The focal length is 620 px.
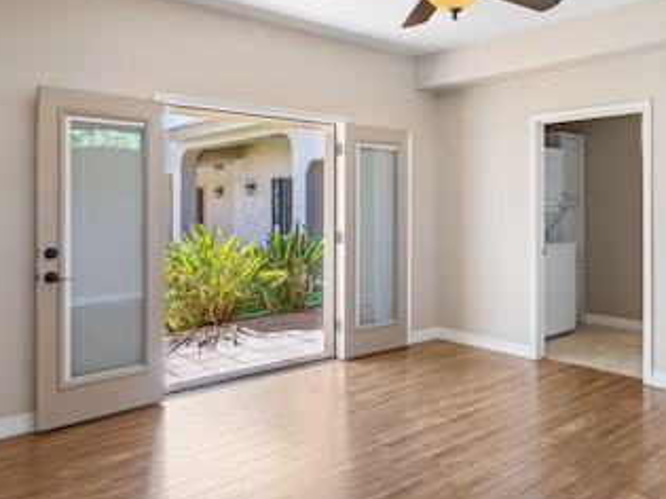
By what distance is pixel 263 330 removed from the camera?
710 centimetres

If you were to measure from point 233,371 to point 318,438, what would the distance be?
5.67ft

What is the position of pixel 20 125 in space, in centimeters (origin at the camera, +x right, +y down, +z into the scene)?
(-185, -75, 382)

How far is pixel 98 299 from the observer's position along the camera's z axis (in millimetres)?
4176

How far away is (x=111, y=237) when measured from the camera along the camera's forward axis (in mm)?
4190

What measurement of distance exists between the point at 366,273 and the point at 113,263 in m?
2.33

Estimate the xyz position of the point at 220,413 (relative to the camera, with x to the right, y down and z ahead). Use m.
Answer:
(-0.71, 1.06, 4.22)

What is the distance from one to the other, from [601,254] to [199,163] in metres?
8.31

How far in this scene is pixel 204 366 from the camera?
5.54 meters

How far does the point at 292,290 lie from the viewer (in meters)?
8.20

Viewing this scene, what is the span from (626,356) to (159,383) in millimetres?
3966

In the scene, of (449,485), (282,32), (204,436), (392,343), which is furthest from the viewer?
(392,343)

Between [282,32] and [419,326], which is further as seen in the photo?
[419,326]

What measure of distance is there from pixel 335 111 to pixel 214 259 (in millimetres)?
2687

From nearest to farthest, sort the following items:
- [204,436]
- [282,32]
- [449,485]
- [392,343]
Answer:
[449,485] → [204,436] → [282,32] → [392,343]

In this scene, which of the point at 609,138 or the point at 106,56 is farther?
the point at 609,138

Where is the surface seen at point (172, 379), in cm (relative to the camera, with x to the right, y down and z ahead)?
(-125, 101, 513)

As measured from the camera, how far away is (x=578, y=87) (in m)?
4.89

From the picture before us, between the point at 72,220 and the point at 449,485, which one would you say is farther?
the point at 72,220

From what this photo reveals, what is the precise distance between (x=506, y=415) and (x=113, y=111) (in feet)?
10.5

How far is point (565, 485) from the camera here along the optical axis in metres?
3.01

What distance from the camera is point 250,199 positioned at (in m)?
11.3

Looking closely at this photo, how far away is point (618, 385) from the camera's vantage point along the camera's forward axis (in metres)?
4.58
